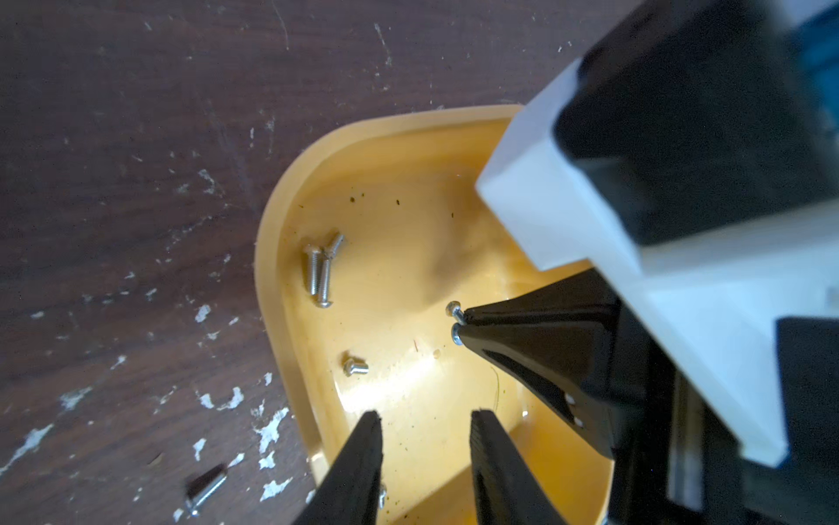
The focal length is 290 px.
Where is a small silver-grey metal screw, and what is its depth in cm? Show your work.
Location: (321, 301)
Edge pixels: (323, 260), (324, 308)
Size in the image = √((324 − 323)² + (308 − 260)²) = 48 px
True size ≈ 2.4 cm
Distance = focal length × true size / size in the image = 290 × 2.4 / 48 = 14.5 cm
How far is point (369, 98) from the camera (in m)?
0.17
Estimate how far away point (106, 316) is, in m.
0.12
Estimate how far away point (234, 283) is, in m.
0.14
